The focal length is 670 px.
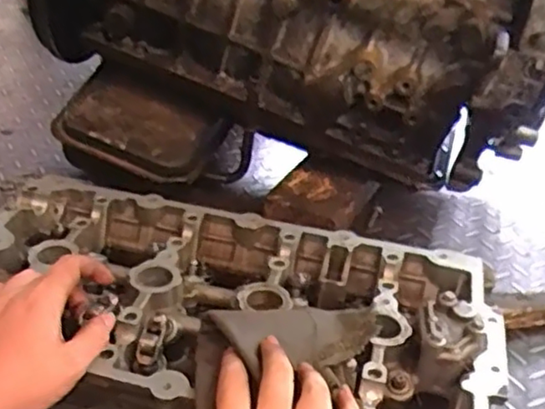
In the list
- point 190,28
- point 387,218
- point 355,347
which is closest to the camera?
point 355,347

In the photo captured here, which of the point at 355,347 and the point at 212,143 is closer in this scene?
the point at 355,347

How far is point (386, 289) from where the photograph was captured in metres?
0.543

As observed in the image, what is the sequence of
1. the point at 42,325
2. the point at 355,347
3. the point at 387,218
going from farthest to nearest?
the point at 387,218 > the point at 355,347 > the point at 42,325

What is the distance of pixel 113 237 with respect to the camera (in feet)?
2.065

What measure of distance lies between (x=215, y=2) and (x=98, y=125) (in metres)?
0.201

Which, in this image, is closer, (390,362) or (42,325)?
(42,325)

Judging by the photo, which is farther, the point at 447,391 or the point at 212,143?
the point at 212,143

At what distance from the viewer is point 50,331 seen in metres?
0.415

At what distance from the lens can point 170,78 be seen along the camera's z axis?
799mm

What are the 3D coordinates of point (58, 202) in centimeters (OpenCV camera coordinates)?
(-20.3, -0.1, 61.9)

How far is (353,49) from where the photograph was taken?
743 millimetres

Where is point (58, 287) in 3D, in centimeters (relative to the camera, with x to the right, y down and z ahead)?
(-14.3, 5.5, 43.0)

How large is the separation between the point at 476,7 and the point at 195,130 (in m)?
0.331

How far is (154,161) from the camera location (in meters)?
0.799

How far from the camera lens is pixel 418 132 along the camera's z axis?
77.5 cm

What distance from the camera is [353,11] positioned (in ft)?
2.338

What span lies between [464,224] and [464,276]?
0.982 ft

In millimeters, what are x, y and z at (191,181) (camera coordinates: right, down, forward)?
(-100, -28, 818)

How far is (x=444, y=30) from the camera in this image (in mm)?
709

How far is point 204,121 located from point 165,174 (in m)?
0.079

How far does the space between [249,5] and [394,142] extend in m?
0.225

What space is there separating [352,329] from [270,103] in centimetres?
36.4
